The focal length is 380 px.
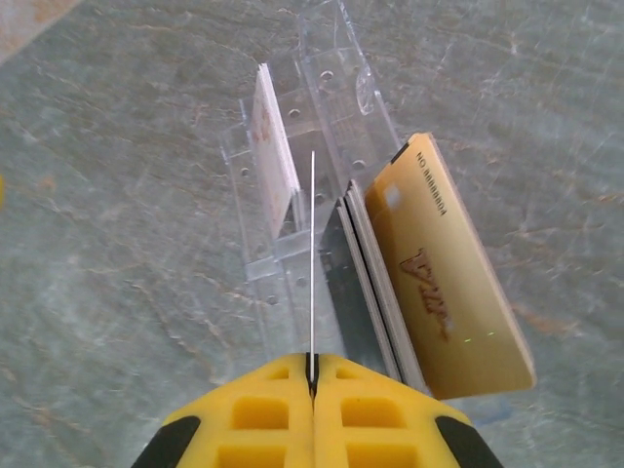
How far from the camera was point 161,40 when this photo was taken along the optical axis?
351 millimetres

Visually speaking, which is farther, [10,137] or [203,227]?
[10,137]

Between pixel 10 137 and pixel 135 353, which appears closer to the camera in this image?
pixel 135 353

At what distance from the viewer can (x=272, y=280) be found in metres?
0.25

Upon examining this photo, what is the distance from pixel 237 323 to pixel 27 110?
297mm

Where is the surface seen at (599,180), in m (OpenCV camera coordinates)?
(0.175, -0.031, 0.234)

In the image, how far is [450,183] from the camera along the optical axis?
0.12m

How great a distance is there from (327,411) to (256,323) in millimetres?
184

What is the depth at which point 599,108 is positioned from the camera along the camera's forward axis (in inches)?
9.83

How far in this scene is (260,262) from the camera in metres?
0.26

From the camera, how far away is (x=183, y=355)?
0.24 meters

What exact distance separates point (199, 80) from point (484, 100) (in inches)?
8.99

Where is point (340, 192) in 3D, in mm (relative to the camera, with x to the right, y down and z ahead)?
(17, -26, 262)

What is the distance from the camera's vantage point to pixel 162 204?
287 mm

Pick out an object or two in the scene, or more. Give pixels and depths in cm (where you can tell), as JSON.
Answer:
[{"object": "clear plastic tray", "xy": [331, 97]}, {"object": "thin credit card", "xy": [353, 290]}, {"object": "orange-gold card", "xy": [449, 274], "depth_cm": 12.5}]

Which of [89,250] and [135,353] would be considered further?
[89,250]

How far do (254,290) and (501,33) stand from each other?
0.26m

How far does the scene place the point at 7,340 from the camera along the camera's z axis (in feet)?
0.89
